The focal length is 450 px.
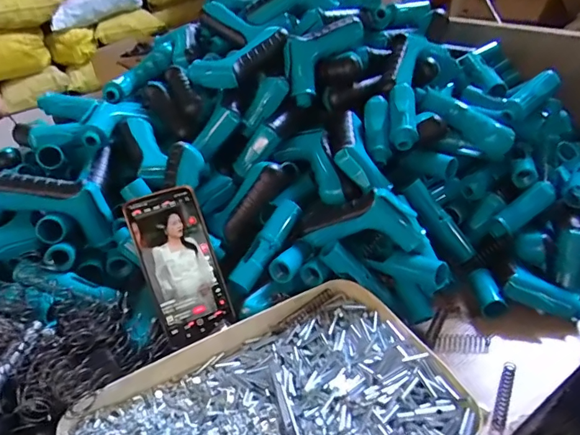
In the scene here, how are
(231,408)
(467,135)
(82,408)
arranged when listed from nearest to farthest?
1. (82,408)
2. (231,408)
3. (467,135)

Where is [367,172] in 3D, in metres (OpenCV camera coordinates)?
(0.092, -0.053, 0.530)

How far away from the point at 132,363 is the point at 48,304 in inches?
4.49

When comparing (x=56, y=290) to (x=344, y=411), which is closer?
(x=344, y=411)

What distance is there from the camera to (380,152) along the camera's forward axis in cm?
55.1

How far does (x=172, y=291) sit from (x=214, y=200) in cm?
14.1

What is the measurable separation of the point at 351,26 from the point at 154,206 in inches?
14.42

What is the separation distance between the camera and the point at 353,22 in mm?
620

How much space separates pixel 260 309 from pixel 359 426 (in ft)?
0.53

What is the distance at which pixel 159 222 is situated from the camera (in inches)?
19.20

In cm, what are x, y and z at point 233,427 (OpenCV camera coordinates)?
(-5.0, 18.5, 39.5)

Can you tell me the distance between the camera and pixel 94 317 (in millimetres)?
447

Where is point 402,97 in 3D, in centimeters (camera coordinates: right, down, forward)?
(14.5, -15.4, 57.5)

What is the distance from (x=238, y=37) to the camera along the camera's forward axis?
0.67 meters

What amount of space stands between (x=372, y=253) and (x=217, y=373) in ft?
0.75

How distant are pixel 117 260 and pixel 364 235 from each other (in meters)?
0.30

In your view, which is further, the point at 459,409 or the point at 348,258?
the point at 348,258

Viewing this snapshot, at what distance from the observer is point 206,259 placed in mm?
502

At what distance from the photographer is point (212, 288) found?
1.641 ft

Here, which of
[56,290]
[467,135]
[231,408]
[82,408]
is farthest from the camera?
[467,135]

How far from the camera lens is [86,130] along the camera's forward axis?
58.6 centimetres

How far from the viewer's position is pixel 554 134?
25.45 inches
